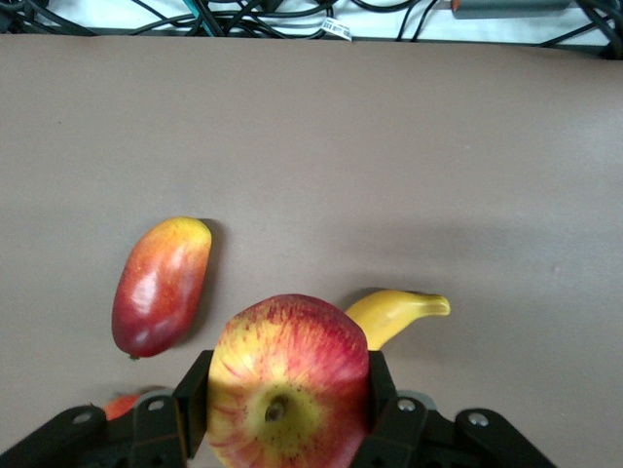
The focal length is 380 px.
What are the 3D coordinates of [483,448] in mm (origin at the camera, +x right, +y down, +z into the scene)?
(42, 53, 93)

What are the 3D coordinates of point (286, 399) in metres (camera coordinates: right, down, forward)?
(-0.010, 0.057, 0.133)

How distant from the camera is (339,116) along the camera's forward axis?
0.335 metres

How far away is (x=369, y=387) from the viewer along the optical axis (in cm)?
13.7

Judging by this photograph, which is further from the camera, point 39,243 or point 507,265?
point 39,243

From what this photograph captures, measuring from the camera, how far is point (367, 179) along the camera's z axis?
0.332 metres

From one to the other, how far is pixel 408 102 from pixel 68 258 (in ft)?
1.120

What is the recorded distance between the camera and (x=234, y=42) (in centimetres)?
34.2

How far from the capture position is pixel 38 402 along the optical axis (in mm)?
349

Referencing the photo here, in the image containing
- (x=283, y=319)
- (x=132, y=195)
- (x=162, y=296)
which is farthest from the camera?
(x=132, y=195)

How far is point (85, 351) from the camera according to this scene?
347 millimetres

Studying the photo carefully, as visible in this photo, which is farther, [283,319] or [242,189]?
[242,189]

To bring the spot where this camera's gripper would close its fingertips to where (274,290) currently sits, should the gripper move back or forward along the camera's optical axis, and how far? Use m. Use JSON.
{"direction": "forward", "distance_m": 0.172}

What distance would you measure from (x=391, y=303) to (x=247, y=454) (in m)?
0.191

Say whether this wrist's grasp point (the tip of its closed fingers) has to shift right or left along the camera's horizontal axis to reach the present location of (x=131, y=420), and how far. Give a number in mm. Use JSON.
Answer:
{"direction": "left", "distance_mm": 43}

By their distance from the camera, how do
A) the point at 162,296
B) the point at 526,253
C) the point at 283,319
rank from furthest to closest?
the point at 526,253 → the point at 162,296 → the point at 283,319

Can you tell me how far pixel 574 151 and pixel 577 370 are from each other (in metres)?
0.186

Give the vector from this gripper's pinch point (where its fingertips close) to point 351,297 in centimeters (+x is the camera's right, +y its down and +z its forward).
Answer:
(4.3, -1.0, 16.8)

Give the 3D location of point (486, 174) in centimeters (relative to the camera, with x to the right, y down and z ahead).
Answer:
(14.9, -5.6, 32.6)

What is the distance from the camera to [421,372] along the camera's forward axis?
327 millimetres

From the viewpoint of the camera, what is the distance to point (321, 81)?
0.336 m

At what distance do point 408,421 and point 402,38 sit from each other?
0.333 meters

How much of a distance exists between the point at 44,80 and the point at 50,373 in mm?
275

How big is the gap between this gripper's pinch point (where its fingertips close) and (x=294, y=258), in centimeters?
17.7

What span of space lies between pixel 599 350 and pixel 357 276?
0.213 meters

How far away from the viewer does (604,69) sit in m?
0.320

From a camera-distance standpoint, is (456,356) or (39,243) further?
(39,243)
